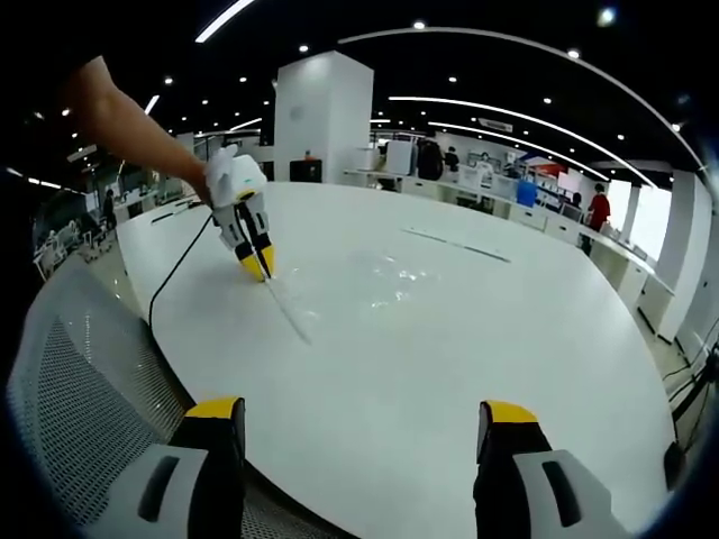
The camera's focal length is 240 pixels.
The picture puts the bag near <382, 282> at a depth of 373 millimetres.
Taking depth into account, the bag near <382, 282> and the tabletop near <472, 336> are 162 millimetres apart.
The front-to-back separation from the tabletop near <472, 336> back to the point at <257, 118> is 3733 millimetres.
From where the picture was taken, the point at <497, 270> is about 446 millimetres away.
Comparing the point at <536, 413> and the point at <292, 466>, the smaller distance from the camera belongs to the point at <292, 466>.
The picture puts the point at <240, 265> at a depth of 400 millimetres.
The point at <433, 327> appears at a camera distance of 285 millimetres.
The range from the camera to the point at <370, 314> is 302 millimetres.
